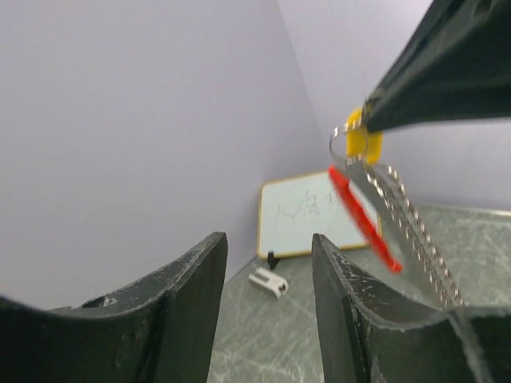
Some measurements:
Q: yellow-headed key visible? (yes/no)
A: yes
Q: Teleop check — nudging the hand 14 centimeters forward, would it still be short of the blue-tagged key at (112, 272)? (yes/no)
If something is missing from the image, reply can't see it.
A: can't see it
